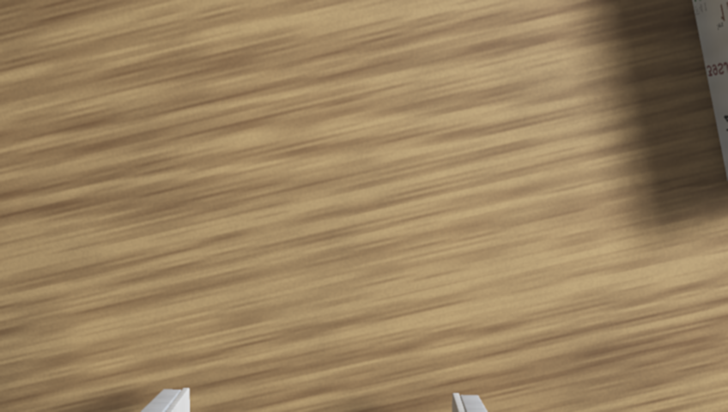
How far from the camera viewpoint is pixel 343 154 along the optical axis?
156 mm

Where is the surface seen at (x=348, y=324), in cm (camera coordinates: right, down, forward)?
(-0.4, 3.3, 16.2)

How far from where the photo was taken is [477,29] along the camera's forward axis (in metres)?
0.152

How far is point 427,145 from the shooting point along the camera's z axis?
0.156 m

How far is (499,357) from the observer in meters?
0.163

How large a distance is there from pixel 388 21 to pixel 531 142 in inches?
1.97

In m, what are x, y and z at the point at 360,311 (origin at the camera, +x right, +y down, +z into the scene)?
(-0.001, 0.029, 0.161)

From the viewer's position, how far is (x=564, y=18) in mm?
152

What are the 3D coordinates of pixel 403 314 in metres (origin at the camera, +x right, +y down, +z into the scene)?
(0.011, 0.030, 0.162)

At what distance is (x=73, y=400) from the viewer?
164 mm

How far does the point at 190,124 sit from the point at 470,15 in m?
0.080

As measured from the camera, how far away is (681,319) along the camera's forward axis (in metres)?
0.162

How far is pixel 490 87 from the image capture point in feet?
0.505

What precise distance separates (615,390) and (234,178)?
12.3 cm

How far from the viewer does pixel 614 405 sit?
165mm

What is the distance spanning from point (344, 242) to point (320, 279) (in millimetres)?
12

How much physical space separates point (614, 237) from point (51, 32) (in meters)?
0.161

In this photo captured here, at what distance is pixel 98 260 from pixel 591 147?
0.454ft
